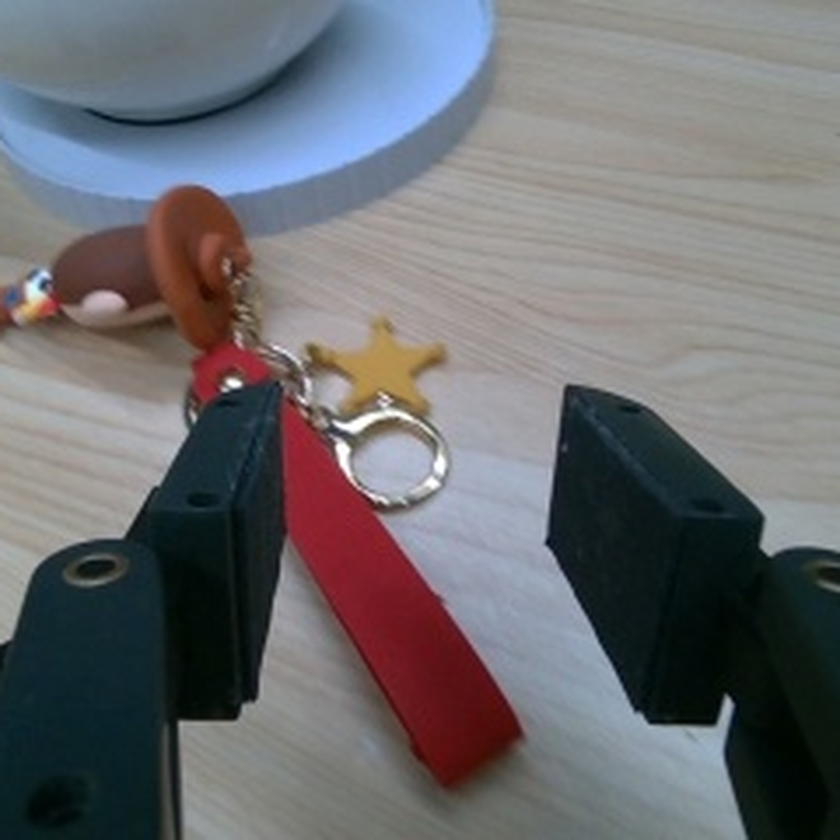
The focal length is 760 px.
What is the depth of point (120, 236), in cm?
17.7
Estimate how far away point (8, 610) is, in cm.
15.6
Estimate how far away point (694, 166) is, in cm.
21.3
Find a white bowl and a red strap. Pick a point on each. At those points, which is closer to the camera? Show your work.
White bowl: pixel (134, 61), depth ≈ 18.5 cm
Red strap: pixel (439, 691), depth ≈ 12.8 cm
Compare the depths: 12.8 < 18.5
Closer to the camera: red strap
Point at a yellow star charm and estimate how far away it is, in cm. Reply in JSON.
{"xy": [383, 369], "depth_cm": 17.9}
